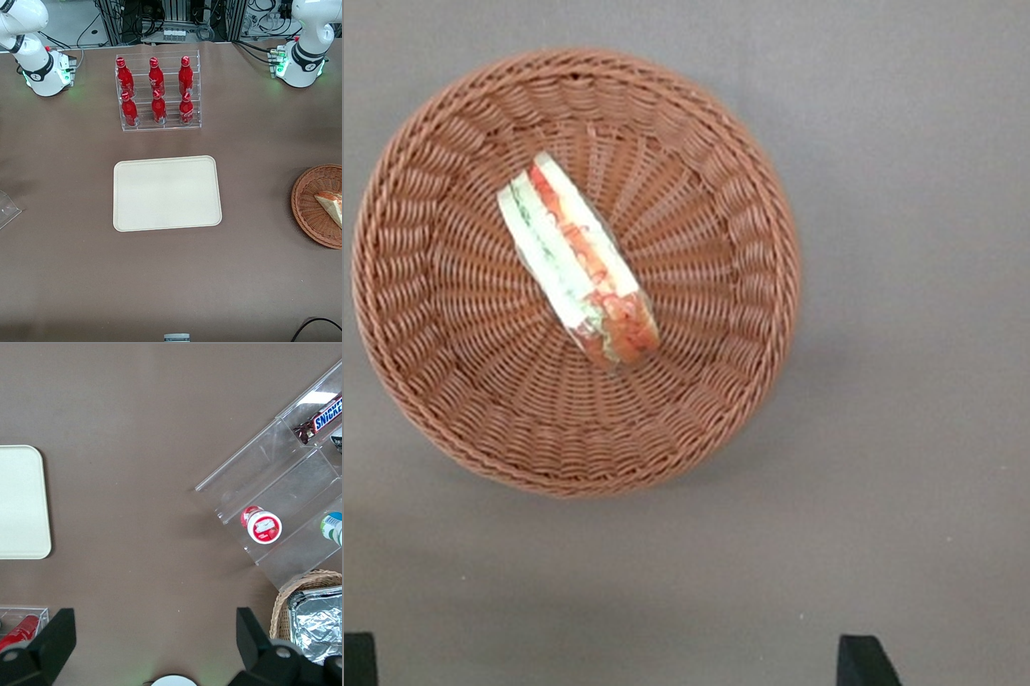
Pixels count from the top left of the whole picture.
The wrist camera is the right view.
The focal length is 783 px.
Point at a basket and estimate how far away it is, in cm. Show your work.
Pixel: (435, 389)
Endpoints: (352, 273), (799, 273)
Apparent size = 799 - 352 = 447 px
Actual size ~ 29.4 cm
Distance from the camera = focal length * actual size / apparent size = 783 * 29.4 / 447 = 51.5 cm
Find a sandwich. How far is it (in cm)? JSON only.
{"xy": [576, 260], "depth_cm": 46.2}
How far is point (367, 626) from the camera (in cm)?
63.8
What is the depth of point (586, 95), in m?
0.505
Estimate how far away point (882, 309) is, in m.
0.572
